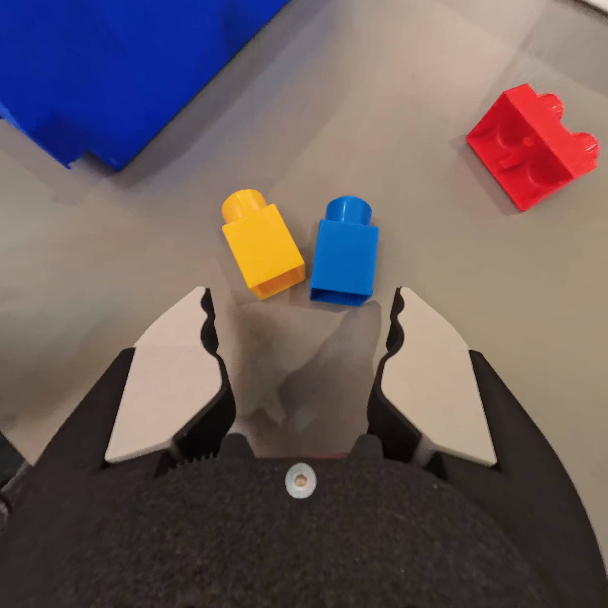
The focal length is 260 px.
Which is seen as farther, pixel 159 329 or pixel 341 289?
pixel 341 289

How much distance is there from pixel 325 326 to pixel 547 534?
0.118 meters

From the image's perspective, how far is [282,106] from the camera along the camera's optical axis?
0.612 ft

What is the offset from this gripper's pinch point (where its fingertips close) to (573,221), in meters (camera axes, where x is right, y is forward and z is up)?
(0.175, 0.022, 0.043)

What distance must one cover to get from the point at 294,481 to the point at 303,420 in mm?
100

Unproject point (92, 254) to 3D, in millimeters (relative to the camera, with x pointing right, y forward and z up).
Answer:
(-138, 167, 32)

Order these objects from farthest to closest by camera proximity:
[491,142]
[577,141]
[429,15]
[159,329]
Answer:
[429,15] → [491,142] → [577,141] → [159,329]

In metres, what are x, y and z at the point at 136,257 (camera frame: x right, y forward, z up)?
(-0.109, 0.166, 0.030)

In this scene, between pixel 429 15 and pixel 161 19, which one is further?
pixel 429 15

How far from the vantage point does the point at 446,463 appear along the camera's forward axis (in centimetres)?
5.6

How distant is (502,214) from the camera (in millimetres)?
167

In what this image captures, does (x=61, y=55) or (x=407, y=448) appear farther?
(x=61, y=55)

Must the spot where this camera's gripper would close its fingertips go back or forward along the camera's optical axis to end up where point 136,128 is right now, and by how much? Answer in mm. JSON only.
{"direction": "forward", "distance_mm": 24}

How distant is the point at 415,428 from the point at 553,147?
0.176m

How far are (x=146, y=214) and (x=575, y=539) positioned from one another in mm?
224

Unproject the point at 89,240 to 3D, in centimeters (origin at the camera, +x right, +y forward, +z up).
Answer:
(-14.2, 16.9, 4.2)

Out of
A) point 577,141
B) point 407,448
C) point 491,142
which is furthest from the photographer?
point 491,142

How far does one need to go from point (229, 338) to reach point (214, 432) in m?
0.089

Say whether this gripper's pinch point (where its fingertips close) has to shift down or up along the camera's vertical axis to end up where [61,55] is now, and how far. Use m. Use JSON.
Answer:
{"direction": "up", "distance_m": 0.104}

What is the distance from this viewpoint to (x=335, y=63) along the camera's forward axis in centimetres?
19.3

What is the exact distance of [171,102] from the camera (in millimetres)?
176

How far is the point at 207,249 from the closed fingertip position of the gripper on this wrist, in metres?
0.071

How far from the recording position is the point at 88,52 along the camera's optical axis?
123 mm

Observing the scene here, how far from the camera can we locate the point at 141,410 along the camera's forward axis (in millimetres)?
65

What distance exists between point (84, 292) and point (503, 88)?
0.322m

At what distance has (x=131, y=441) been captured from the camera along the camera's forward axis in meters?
0.059

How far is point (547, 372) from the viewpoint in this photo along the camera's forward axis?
148mm
